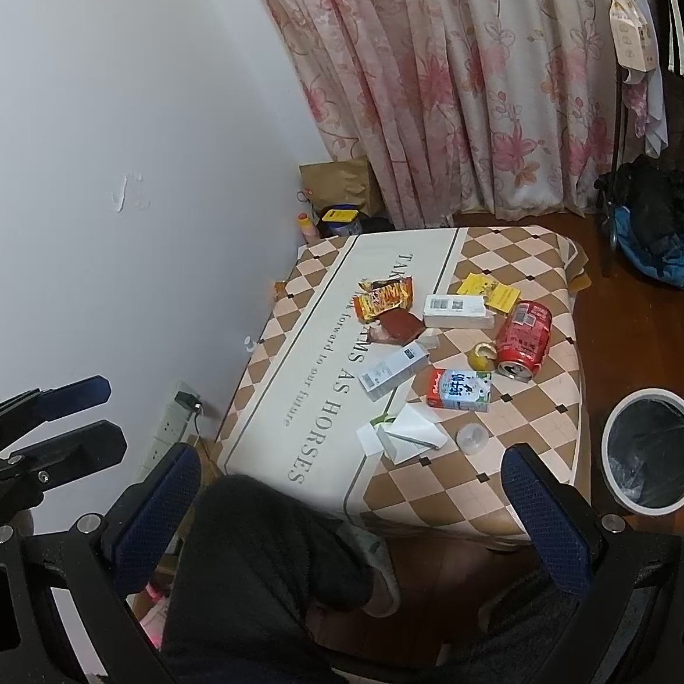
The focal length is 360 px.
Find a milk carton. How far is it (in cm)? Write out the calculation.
Position in the image: (460, 390)
Edge pixels: (427, 387), (490, 392)
Span in pixels = sqrt((490 - 427)^2 + (392 - 387)^2) = 63 px
Real span: about 8.5 cm
Distance from the camera = focal length * real span / span in pixels = 360 * 8.5 / 63 = 48.6 cm
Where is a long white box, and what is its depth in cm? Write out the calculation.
Position in the image: (392, 371)
Edge pixels: (363, 389), (424, 348)
Span in pixels = sqrt((424 - 363)^2 + (389 - 348)^2) = 73 px
Real span: about 10.5 cm
Distance from the camera = focal length * real span / span in pixels = 360 * 10.5 / 73 = 51.8 cm
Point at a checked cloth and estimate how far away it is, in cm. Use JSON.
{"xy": [471, 495], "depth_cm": 40.3}
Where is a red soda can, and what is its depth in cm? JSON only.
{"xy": [524, 333], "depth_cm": 44.9}
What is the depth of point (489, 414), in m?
0.457
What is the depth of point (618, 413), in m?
0.518
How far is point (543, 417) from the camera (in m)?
0.425
